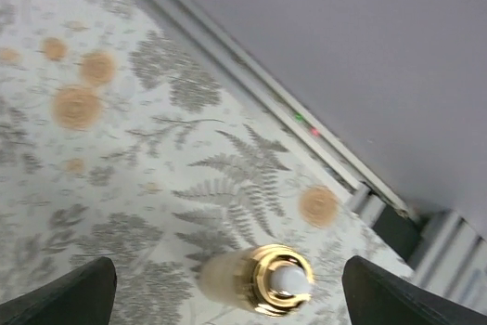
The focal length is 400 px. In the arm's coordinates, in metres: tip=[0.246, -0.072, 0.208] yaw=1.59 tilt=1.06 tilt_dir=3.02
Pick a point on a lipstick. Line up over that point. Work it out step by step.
Lipstick: pixel (261, 279)
Spot straight below the gripper: (172, 277)
Offset right in the picture ~ 0.031 m
Offset up in the picture ~ -0.005 m
Picture right, in the arm's axes = (cos(yaw), sin(yaw)) = (cos(1.59), sin(1.59)) = (-0.019, 1.000)
Picture up, in the arm's axes = (-sin(yaw), cos(yaw)) = (-1.000, -0.019)
Move = offset right * picture right + offset up * picture up = 0.031 * (-0.019, 1.000) + (-0.005) * (-1.000, -0.019) = (0.004, 0.031) m
Goal = tip + move = (0.246, -0.072) + (0.004, 0.031) = (0.250, -0.041) m
Length of the move = sqrt(0.004**2 + 0.031**2) = 0.031 m
Lined up before the move (within 0.02 m)? 0.031 >= 0.02, so no
